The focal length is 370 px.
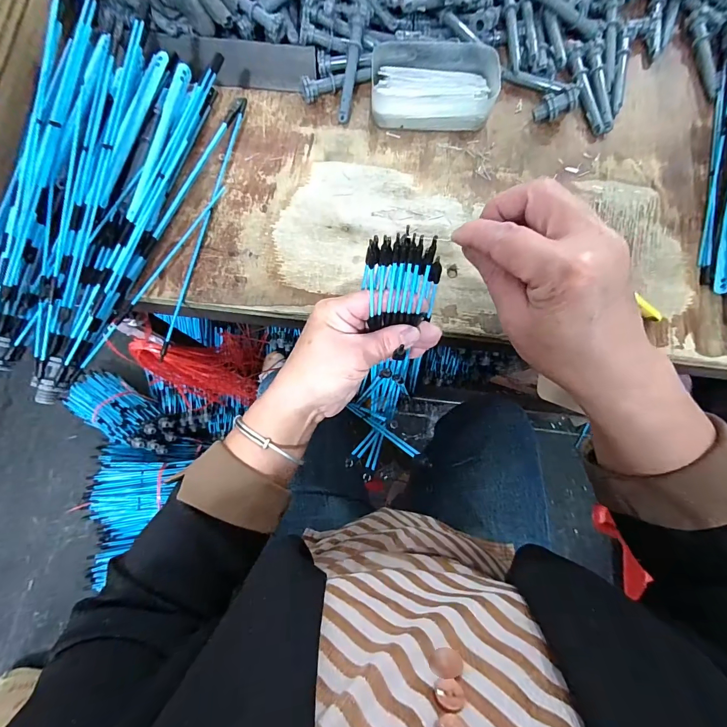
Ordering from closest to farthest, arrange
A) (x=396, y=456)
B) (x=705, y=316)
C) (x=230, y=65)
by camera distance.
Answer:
(x=705, y=316), (x=230, y=65), (x=396, y=456)

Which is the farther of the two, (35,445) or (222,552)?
(35,445)

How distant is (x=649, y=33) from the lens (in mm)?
402

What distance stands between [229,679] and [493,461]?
1.345ft

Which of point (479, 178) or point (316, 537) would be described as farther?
point (316, 537)

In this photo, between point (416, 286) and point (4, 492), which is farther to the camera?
point (4, 492)

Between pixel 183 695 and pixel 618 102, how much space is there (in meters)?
0.569

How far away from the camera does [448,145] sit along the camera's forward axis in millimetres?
373

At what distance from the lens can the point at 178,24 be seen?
359 millimetres

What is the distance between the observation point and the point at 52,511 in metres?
1.096

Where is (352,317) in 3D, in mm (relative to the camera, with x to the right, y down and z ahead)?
(-8, -33, 265)

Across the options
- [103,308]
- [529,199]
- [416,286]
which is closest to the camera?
[529,199]

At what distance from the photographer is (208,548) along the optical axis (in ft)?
0.832

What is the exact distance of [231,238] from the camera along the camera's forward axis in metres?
0.345

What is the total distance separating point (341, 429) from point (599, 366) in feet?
1.045

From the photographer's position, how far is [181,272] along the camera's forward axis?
1.103ft

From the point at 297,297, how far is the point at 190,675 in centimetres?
26.2

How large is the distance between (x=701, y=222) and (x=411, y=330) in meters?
0.325

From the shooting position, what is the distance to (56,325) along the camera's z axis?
0.942 feet

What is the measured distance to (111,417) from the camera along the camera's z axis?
909 millimetres

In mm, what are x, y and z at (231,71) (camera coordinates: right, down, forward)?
(-132, -294, 373)

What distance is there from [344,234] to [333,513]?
1.010 feet

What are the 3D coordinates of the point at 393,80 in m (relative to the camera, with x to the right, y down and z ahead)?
(0.029, -0.278, 0.365)
